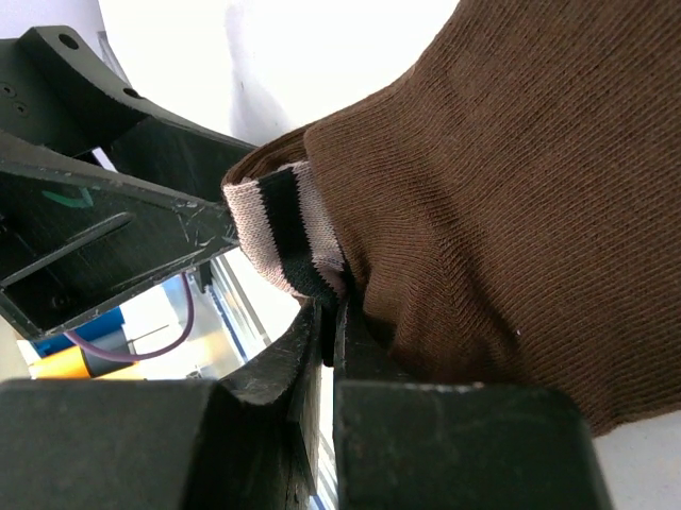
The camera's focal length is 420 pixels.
To open up space between the gripper and the dark brown fabric sock seen at 500,190, which way should the gripper move sideways?
left

Would getting the dark brown fabric sock seen at 500,190 to the striped cuff seen at 287,236 involve moving it closer to the camera or farther from the camera?
farther

If the robot picked up the striped cuff seen at 287,236, would it need to carry it left or right to reach the dark brown fabric sock seen at 500,190?
right

